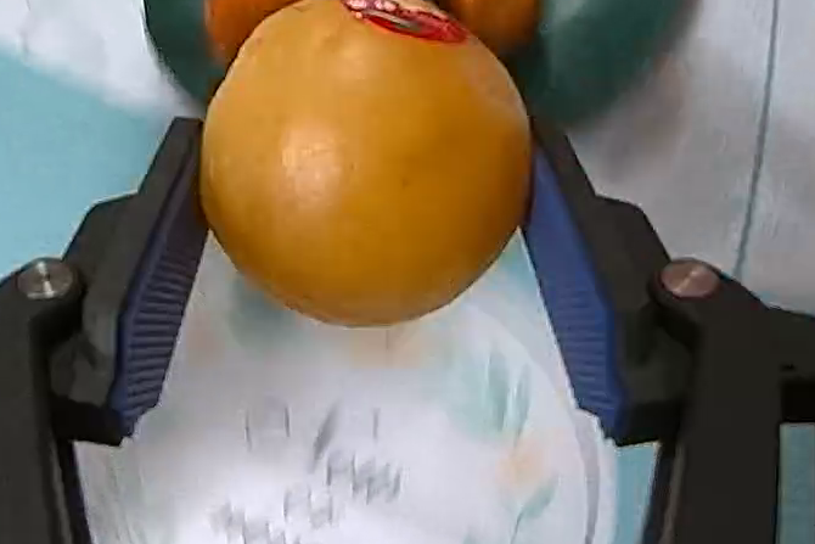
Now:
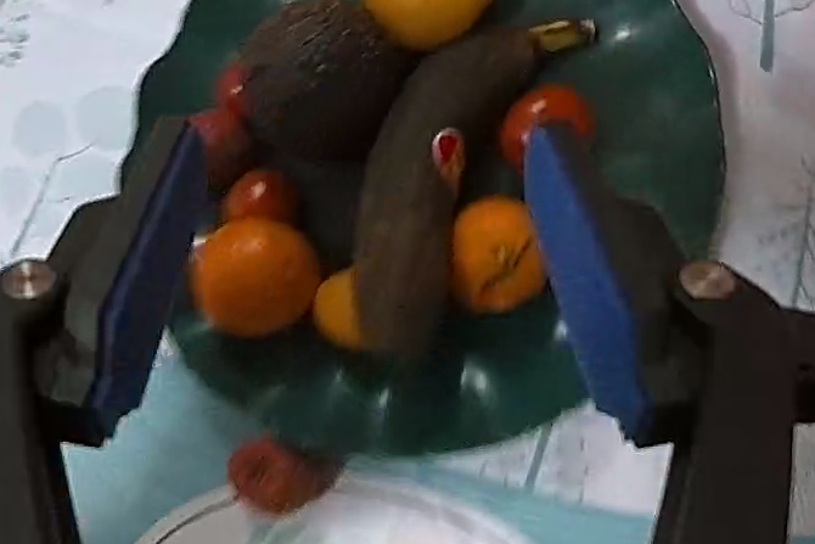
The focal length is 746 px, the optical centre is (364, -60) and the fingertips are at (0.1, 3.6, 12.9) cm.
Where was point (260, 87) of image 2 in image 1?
out of view
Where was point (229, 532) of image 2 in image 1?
[210, 296]
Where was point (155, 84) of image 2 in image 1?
out of view
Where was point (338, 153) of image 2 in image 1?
out of view
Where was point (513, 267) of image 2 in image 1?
out of view
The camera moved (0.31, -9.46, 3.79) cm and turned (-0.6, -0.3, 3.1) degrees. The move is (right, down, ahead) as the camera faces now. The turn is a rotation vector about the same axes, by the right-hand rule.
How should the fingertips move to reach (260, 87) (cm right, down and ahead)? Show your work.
In image 1: out of view, so can't triangulate
Depth by eye ≈ 26.7 cm
Right of the camera = (x - centre x) × depth / focal length = (260 - 364) × 26.7 / 746 = -3.7 cm
Down from the camera = (y - centre y) × depth / focal length = (87 - (-60)) × 26.7 / 746 = 5.3 cm
Offset = (right, down, depth) - fingertips = (-3.7, 5.3, 26.7) - (0.1, 3.6, 12.9) = (-3.8, 1.7, 13.8) cm
Would closing now pinch that exact spot? no
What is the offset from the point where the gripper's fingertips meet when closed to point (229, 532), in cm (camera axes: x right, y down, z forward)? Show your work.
In image 1: (210, 296)
Lens distortion: too large to triangulate
Depth by eye ≈ 21.7 cm
Right of the camera ≈ -5.2 cm
Down from the camera ≈ 22.8 cm
Offset = (right, down, depth) - fingertips = (-5.2, 22.8, 21.7) - (0.1, 3.6, 12.9) = (-5.3, 19.2, 8.8) cm
Would closing now pinch that exact spot? no
